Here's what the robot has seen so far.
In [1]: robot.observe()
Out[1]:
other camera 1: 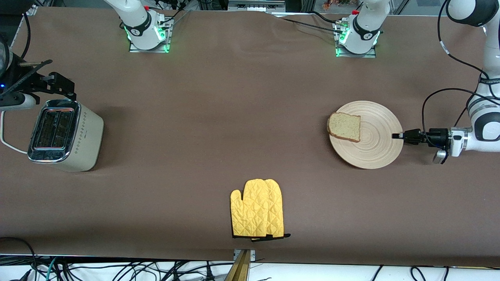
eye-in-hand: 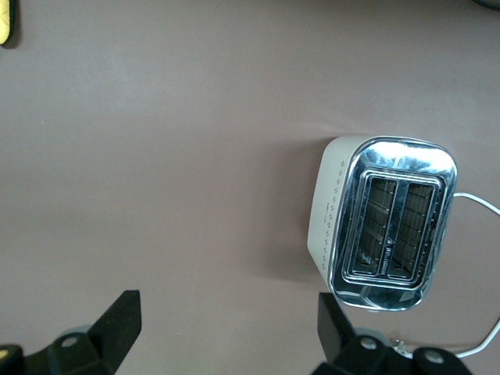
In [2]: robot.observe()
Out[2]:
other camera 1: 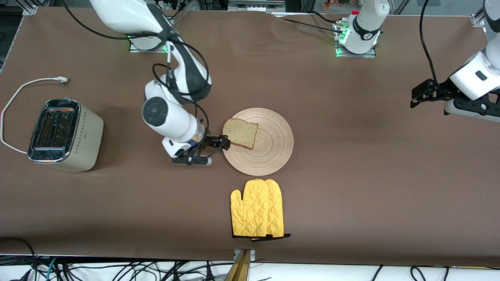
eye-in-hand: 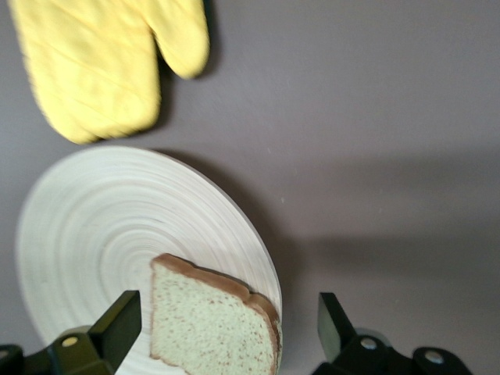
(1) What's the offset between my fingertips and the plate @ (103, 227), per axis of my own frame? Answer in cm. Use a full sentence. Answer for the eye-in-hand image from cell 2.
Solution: The end effector reaches the plate @ (103, 227) with its fingertips after moving 14.0cm to the left, 0.3cm up and 14.6cm forward.
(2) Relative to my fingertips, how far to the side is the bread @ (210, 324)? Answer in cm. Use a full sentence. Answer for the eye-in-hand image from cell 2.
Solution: To line the gripper up with the bread @ (210, 324), it needs to move 2.5cm to the left.
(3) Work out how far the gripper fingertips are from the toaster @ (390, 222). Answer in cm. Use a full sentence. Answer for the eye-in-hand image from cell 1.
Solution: The gap between the jaw tips and the toaster @ (390, 222) is about 32.5cm.
